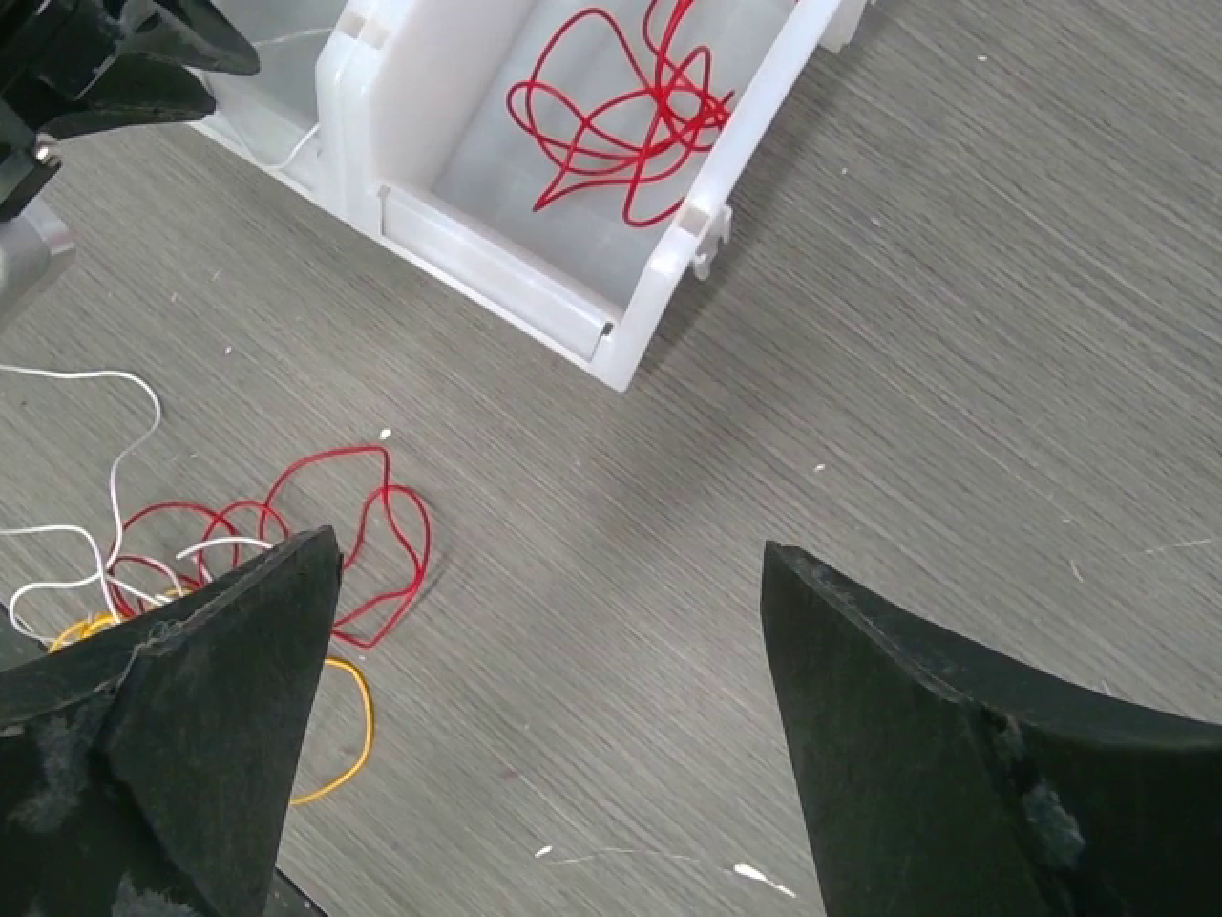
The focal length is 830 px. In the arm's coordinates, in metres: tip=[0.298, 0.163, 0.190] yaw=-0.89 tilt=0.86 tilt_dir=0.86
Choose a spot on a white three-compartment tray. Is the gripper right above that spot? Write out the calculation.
White three-compartment tray: at (369, 115)
Going straight down, the gripper lands at: (649, 485)
Gap right in the image ≈ -0.079 m
Gap up in the image ≈ 0.119 m
Image right, in the arm's axes = (cos(yaw), sin(yaw)) = (cos(-0.89), sin(-0.89)) = (0.629, -0.777)
Image up, in the arm's axes = (-sin(yaw), cos(yaw)) = (0.777, 0.629)
Move = gap right · image right + gap up · image up = -0.079 · (0.629, -0.777) + 0.119 · (0.777, 0.629) = (0.043, 0.136) m
Target = tip + move = (0.298, 0.163) + (0.043, 0.136) = (0.341, 0.299) m
Distance to move = √(0.043² + 0.136²) = 0.143 m
Lined up (within 0.02 m)? 0.143 ≥ 0.02, so no
